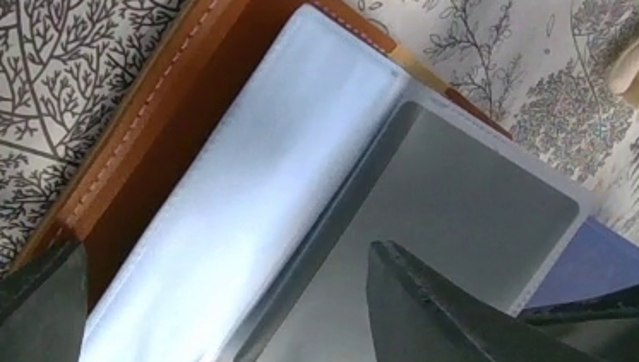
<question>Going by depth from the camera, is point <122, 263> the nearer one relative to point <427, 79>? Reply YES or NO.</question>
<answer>YES</answer>
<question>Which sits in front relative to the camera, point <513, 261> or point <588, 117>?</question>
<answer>point <513, 261></answer>
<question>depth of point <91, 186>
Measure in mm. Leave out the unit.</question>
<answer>139</answer>
